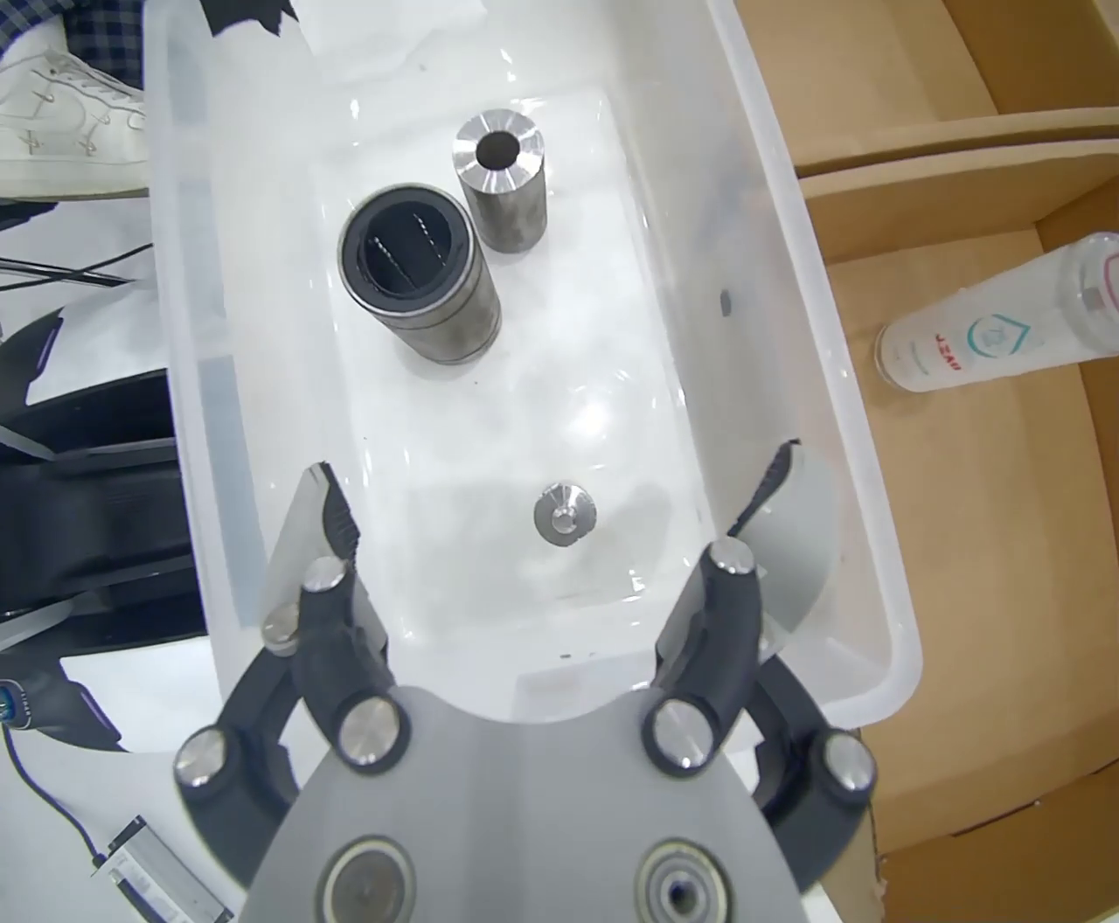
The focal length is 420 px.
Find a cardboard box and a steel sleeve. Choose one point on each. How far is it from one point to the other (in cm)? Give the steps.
Cardboard box: at (963, 523), depth: about 19.9 cm
Steel sleeve: at (501, 177), depth: about 16.5 cm
Offset across the image: about 27.3 cm
Depth offset = 19.9 - 16.5 = 3.4 cm
Distance = sqrt(offset across the image^2 + depth offset^2) = sqrt(27.3^2 + 3.4^2) = 27.5 cm
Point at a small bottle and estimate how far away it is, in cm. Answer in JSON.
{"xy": [996, 334], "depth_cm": 14.1}
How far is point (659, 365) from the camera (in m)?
0.210
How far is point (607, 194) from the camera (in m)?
0.214
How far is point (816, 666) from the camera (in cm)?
13.0
